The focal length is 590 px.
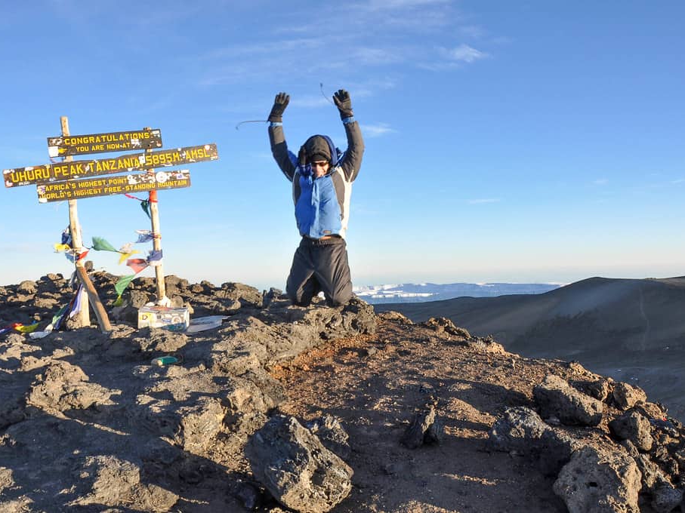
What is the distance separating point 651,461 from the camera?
4.25 meters

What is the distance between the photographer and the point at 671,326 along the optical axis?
12801mm

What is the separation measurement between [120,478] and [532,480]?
259 cm

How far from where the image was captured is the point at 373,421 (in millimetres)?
4457

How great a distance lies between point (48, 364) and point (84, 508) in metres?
2.35

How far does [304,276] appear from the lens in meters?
6.55

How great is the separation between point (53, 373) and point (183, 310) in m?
2.38

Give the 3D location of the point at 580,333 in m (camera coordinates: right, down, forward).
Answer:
(5.67, 1.83, 14.17)

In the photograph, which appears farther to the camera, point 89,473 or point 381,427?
point 381,427

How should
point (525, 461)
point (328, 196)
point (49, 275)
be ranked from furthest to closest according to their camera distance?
point (49, 275), point (328, 196), point (525, 461)

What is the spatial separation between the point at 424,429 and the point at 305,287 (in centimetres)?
287

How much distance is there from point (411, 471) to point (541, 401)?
1534mm

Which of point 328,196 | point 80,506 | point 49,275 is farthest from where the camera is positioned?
point 49,275

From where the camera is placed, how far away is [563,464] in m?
3.83

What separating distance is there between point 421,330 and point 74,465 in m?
4.24

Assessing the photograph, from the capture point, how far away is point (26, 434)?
4.24 m

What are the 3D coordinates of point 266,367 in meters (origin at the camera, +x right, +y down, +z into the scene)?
(-0.68, 1.00, 5.38)

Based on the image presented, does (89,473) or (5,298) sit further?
(5,298)

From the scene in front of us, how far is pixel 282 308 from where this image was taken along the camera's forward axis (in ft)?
22.9

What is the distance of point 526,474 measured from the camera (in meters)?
3.90

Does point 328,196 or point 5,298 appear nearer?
point 328,196

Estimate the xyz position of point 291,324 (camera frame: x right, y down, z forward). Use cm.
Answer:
(-53, 70, 611)

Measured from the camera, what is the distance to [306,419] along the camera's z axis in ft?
14.7
